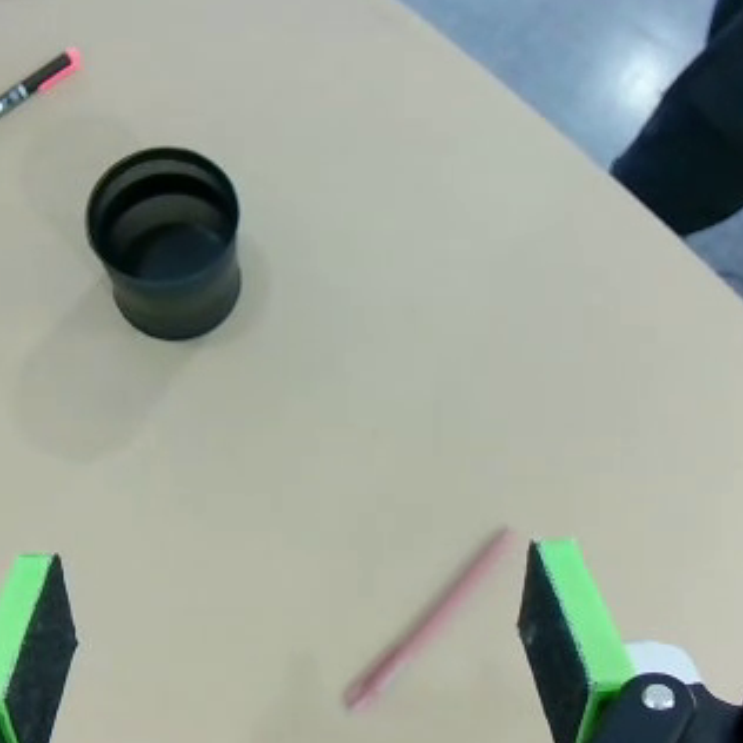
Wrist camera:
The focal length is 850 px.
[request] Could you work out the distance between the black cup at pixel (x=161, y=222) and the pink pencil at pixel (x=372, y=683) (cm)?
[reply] 30.4 cm
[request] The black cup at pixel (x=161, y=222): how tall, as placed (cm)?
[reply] 9.4 cm
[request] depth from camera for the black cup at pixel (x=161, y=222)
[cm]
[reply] 52.2 cm
